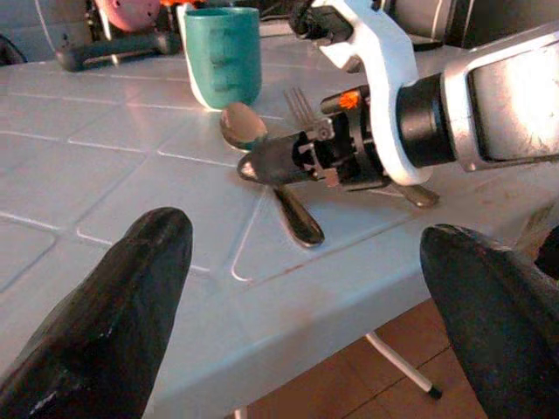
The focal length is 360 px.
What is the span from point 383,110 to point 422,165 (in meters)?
0.033

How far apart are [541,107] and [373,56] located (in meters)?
0.077

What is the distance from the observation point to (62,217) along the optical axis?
9.16 inches

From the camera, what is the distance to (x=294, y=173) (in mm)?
212

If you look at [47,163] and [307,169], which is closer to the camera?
[307,169]

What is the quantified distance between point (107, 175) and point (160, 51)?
442 mm

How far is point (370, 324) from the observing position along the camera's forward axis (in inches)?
6.99

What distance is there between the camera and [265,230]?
214mm

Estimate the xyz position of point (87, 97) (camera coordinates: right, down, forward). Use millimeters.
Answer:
(-247, -144, 455)

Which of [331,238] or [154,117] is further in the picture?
[154,117]

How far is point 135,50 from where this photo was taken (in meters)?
0.612

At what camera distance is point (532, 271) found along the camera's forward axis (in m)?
0.071

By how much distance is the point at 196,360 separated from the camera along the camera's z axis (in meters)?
0.146

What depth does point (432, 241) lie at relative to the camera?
0.096m

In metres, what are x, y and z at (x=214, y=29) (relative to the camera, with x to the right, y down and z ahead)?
(-0.062, -0.169, 0.331)

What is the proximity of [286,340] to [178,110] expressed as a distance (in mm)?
317

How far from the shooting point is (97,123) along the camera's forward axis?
37.5 cm

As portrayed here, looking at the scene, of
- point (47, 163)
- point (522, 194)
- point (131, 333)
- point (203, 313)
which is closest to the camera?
point (131, 333)

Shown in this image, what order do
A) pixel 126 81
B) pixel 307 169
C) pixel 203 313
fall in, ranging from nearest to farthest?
1. pixel 203 313
2. pixel 307 169
3. pixel 126 81

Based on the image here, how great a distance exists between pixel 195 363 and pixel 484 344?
0.110 metres

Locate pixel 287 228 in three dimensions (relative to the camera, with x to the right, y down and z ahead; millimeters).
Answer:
(4, 11, 214)

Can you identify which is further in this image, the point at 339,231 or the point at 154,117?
the point at 154,117

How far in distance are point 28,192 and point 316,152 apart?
218mm
